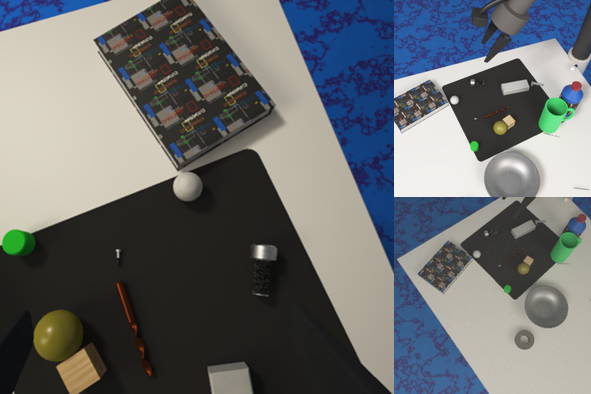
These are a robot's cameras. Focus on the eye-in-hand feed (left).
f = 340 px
how far is the book at pixel 183,79 off the gripper centerline, left or right, in m? Leave out the unit. Count right as positive. -> 0.028
Left or right of the claw is the cylinder at pixel 18,242? -> left
How much should the hand move in the plane normal to the approach direction to point right at the drill bit at pixel 133,326, in m? Leave out the unit. Use signs: + is right and up. -> (-0.023, -0.159)
